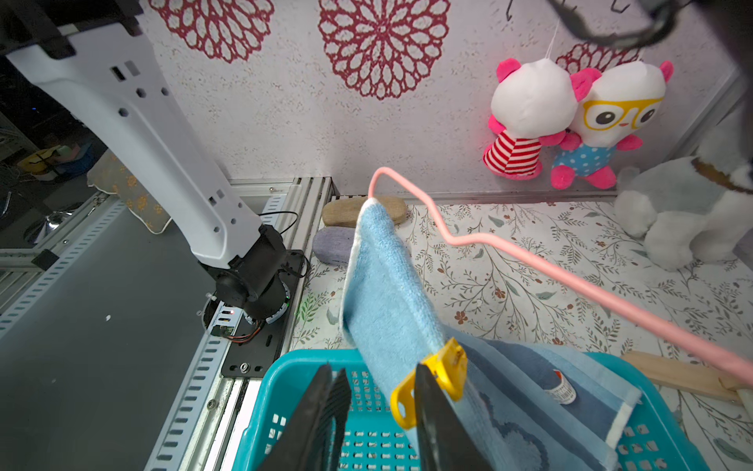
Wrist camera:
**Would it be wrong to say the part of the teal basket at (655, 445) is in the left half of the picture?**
yes

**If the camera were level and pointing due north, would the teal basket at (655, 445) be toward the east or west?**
east

